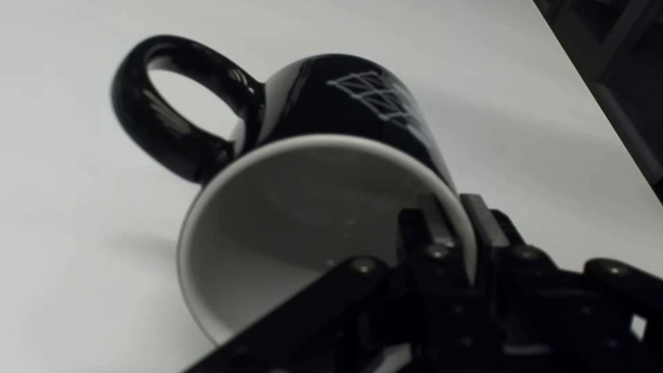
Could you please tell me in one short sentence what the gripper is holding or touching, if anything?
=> The gripper's jaws are on either side of the rim of a black mug with a white inside.
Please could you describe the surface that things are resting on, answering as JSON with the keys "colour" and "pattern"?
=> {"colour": "white", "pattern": "plain"}
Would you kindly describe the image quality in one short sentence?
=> The image is a little soft and muted in colour, but the main object is easy to make out.
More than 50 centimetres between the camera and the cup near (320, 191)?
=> No
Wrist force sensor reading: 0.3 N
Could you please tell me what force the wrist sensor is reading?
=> 0.3 N
